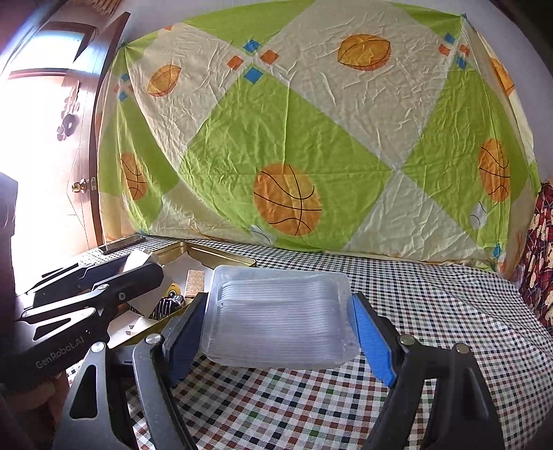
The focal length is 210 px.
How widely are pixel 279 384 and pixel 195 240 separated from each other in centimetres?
49.8

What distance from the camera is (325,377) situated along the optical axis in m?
0.18

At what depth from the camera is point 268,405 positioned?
5.76 inches

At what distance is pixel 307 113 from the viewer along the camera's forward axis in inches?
15.66

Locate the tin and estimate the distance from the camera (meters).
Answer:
[221, 254], 0.381 meters

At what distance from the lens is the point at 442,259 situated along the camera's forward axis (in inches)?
15.68

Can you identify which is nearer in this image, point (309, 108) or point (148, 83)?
point (309, 108)

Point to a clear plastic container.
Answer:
(280, 318)

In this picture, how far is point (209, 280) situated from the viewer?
0.36 metres

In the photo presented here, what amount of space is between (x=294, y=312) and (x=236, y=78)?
1.749 feet

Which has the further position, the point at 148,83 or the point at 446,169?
the point at 148,83

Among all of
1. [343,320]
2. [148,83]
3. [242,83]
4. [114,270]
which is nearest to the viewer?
[343,320]

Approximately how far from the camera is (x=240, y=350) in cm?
9.3

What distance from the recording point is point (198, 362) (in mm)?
188

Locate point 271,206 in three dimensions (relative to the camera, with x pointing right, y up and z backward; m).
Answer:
(-0.017, 0.071, -0.473)

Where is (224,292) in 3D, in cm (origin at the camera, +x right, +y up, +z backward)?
(-3.0, -3.0, -11.2)

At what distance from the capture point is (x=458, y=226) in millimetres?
367

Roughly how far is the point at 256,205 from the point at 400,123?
1.240 feet

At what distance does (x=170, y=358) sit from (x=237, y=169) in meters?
0.46
